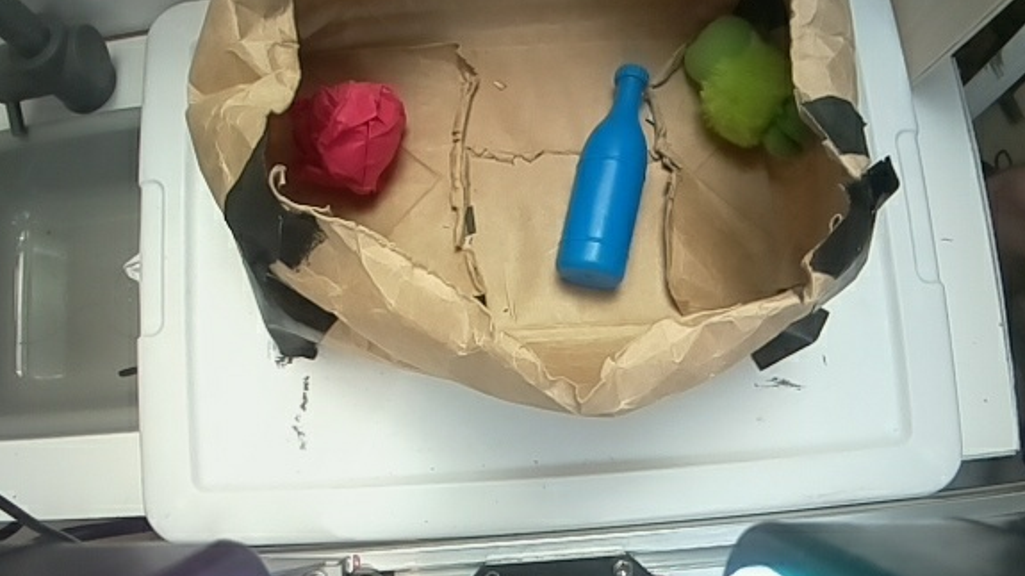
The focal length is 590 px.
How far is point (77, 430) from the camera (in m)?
0.301
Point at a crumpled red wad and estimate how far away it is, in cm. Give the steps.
Position in the image: (344, 136)
Edges: (290, 136), (401, 140)
Span in pixels = √((401 − 290)² + (140 − 136)²) = 111 px
Real span ≈ 5.1 cm
Distance = focal length × real span ÷ span in pixels = 590 × 5.1 ÷ 111 = 27.1 cm
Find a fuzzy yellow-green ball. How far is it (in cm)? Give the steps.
Position in the image: (742, 82)
Edges: (718, 18), (770, 154)
Span in pixels = √((770 − 718)² + (154 − 18)²) = 146 px
Real span ≈ 7.0 cm
Distance = focal length × real span ÷ span in pixels = 590 × 7.0 ÷ 146 = 28.3 cm
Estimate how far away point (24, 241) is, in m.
0.313
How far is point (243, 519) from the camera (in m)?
0.287
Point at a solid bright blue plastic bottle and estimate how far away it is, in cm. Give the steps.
Position in the image: (606, 200)
Edges: (585, 289), (634, 65)
Span in pixels = √((634 − 585)² + (289 − 65)²) = 229 px
Real span ≈ 11.4 cm
Distance = focal length × real span ÷ span in pixels = 590 × 11.4 ÷ 229 = 29.4 cm
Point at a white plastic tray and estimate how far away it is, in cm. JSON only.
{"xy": [532, 469], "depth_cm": 28.8}
